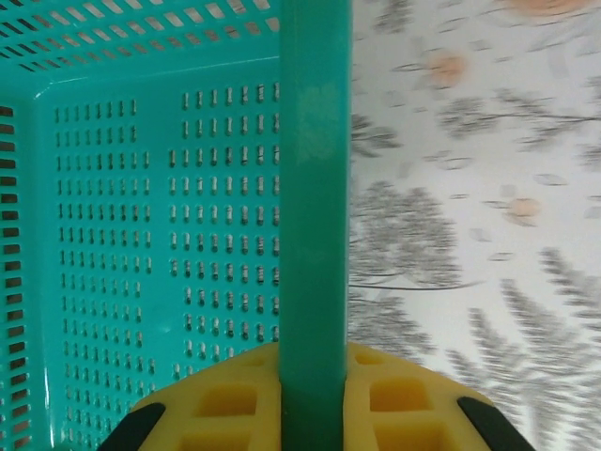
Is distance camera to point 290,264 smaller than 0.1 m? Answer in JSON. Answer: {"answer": true}
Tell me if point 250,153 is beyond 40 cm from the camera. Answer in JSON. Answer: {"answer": false}
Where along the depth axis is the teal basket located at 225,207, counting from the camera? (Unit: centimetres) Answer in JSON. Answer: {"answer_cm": 16.5}
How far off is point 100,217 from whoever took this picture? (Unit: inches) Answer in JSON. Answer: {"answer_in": 7.6}
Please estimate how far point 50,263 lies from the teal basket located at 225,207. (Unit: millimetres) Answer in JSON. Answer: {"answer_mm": 122}
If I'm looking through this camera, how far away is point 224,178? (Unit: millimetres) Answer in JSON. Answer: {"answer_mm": 164}
